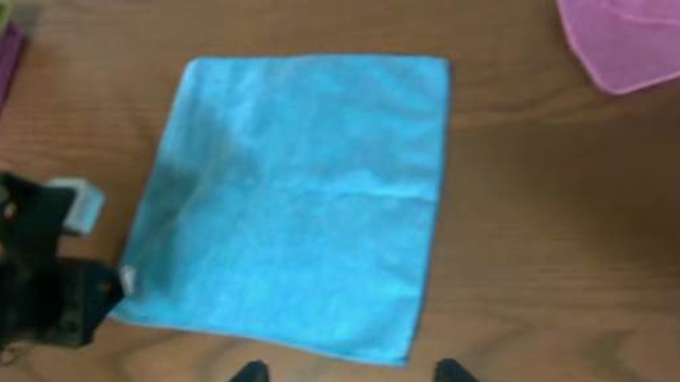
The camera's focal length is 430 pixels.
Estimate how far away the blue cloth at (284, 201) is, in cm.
43.8
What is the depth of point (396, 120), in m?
0.409
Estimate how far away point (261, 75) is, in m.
0.459
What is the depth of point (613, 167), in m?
0.353
